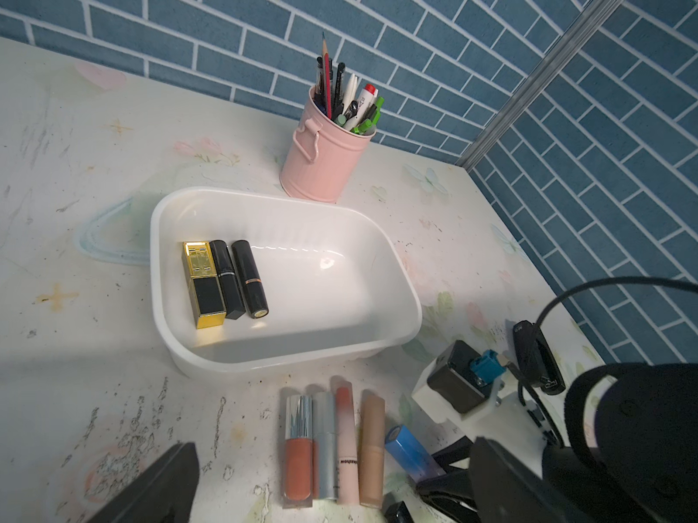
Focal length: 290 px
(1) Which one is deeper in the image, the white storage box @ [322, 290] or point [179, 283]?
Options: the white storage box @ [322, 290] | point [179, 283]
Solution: the white storage box @ [322, 290]
